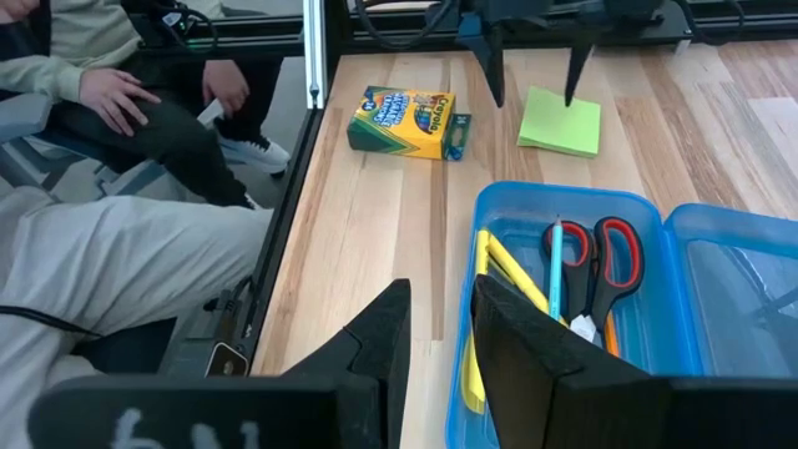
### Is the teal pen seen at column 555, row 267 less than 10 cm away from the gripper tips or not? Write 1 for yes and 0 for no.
0

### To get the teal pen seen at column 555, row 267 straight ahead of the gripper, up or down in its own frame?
down

